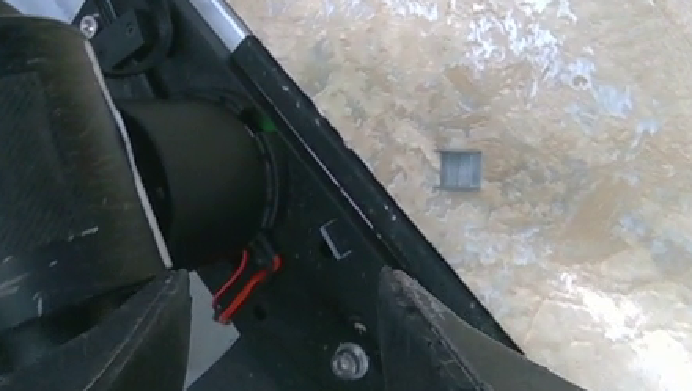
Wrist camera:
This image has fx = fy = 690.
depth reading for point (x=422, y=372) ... 4.1 inches.
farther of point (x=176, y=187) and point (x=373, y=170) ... Point (x=373, y=170).
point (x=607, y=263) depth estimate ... 8.3 inches.
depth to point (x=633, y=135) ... 8.0 inches.
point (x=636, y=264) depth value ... 8.1 inches.
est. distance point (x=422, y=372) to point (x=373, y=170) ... 5.7 inches.
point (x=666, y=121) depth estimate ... 7.8 inches.
